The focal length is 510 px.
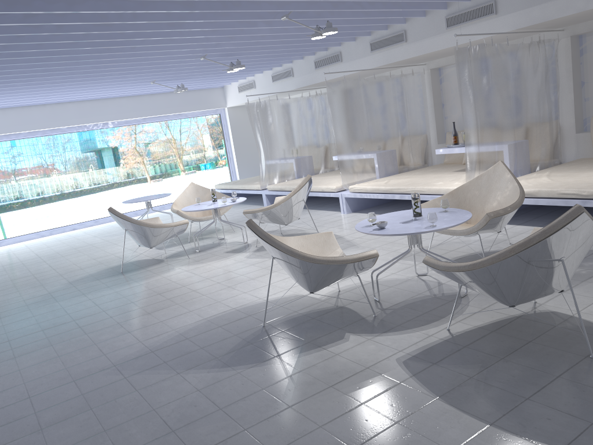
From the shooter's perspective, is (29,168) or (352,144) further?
(29,168)

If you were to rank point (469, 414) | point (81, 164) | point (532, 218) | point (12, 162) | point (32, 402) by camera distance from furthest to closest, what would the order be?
point (81, 164)
point (12, 162)
point (532, 218)
point (32, 402)
point (469, 414)

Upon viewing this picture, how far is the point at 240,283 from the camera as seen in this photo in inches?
186

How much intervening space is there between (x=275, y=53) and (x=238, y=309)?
5.08m

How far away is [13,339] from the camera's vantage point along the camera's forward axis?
4115 mm

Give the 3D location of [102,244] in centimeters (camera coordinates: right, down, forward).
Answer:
(-301, 35, 797)

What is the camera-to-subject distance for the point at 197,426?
2436 mm

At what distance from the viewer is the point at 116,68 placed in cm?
725

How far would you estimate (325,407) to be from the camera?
7.97 ft

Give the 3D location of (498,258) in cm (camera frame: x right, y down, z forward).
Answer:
(98, 17, 250)

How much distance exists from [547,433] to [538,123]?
498 centimetres

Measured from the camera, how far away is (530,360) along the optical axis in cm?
256

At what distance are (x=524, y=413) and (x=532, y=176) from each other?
3951mm

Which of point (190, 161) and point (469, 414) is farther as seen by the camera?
point (190, 161)

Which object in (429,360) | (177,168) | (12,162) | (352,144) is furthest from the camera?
(177,168)

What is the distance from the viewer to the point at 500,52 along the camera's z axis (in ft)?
18.4

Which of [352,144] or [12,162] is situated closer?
[352,144]

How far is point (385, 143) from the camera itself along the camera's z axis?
7733 millimetres

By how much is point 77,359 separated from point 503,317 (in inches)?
110

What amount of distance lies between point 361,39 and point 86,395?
646 centimetres

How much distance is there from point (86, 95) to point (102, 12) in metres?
5.69

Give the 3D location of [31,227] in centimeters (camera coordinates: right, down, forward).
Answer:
(-580, 11, 1123)

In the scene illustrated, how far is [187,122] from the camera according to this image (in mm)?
13063
